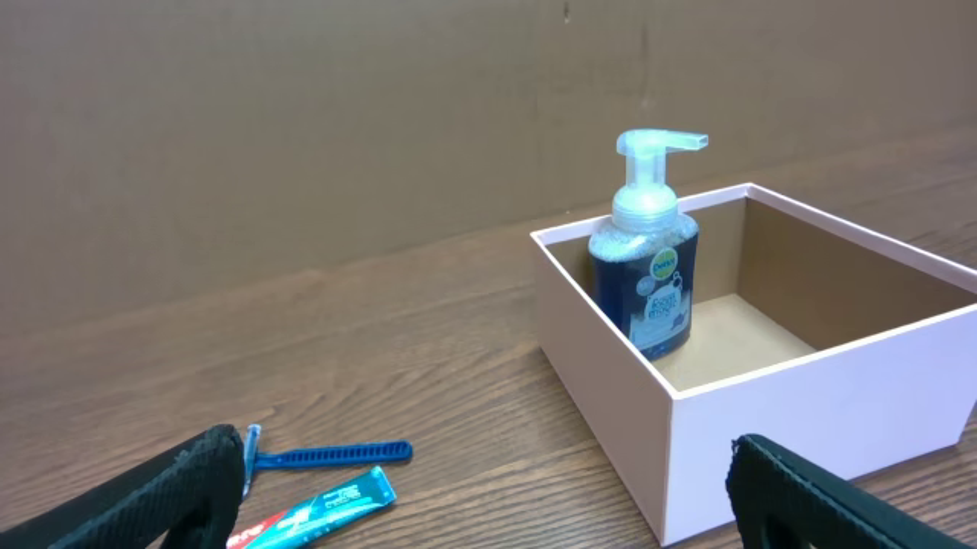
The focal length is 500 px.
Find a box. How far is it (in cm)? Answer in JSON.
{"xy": [826, 360], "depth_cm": 20.9}
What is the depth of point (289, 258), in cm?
59.2
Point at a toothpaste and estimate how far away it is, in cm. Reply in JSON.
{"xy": [324, 513], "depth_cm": 27.9}
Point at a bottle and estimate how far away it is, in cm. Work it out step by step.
Pixel: (643, 243)
Edge pixels: (591, 238), (695, 248)
Size in the image = √((695 − 591)² + (248 − 238)²) = 104 px
Real size ≈ 6.7 cm
Depth = focal length × real size ÷ size in the image = 500 × 6.7 ÷ 104 = 32.2 cm
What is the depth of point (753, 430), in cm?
21.9
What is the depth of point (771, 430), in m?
0.22
